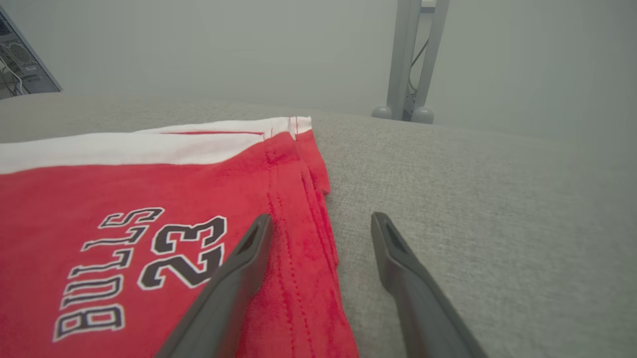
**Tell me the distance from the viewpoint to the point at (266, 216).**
I'd say 10.1 centimetres.

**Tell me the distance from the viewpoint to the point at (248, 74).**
I'd say 51.7 centimetres.

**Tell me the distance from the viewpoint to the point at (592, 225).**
I'd say 11.7 centimetres.

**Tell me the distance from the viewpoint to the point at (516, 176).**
I'd say 14.7 centimetres.

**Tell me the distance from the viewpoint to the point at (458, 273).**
I'd say 10.2 centimetres.

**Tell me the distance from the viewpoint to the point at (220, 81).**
I'd say 55.0 centimetres.

